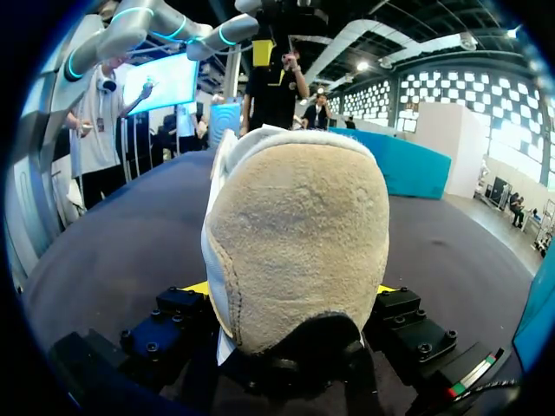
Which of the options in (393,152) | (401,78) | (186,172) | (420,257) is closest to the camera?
(420,257)

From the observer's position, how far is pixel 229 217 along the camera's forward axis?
61 mm

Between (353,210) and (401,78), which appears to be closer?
(353,210)

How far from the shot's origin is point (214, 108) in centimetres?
255.8

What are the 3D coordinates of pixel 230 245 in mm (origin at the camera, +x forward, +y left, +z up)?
(61, 21, -11)

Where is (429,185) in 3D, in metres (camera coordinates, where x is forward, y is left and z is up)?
(0.404, -0.399, 0.077)

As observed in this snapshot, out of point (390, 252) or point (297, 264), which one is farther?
point (390, 252)

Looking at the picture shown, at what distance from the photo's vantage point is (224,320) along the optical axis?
65 millimetres

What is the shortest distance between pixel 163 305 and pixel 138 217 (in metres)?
0.231

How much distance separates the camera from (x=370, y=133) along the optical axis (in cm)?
38.3

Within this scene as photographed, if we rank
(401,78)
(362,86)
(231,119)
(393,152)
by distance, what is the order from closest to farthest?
1. (393,152)
2. (231,119)
3. (401,78)
4. (362,86)

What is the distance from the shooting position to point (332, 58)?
462.3 cm

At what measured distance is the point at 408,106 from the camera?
15.034 feet

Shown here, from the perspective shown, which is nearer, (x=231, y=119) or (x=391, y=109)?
(x=231, y=119)

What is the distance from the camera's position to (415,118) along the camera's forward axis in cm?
441.2

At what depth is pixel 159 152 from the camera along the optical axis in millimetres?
2689

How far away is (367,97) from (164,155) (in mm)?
7447

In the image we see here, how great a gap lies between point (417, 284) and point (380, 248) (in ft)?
0.462

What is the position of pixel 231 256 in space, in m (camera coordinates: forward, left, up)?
(0.060, 0.020, -0.015)

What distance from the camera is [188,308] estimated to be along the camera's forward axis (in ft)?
0.215

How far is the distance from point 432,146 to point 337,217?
606.0 centimetres

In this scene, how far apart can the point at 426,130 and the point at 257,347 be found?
637.2cm

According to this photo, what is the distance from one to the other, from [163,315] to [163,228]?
0.180 metres
